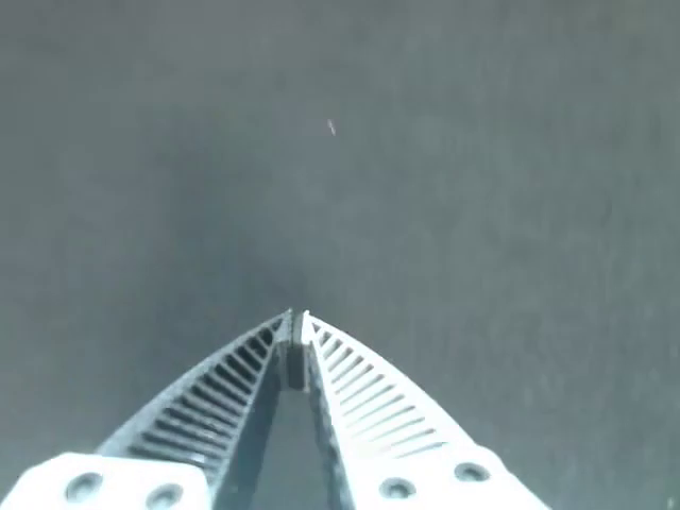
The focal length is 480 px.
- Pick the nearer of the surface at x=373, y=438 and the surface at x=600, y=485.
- the surface at x=373, y=438
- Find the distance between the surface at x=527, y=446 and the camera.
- 0.177 m
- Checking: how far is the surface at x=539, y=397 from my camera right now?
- 0.181 m
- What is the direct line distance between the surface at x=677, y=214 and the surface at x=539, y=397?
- 0.090 m
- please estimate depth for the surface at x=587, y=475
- 0.171 m
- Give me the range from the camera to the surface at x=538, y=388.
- 0.182 m
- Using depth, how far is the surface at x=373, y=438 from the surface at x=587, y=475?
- 0.124 m
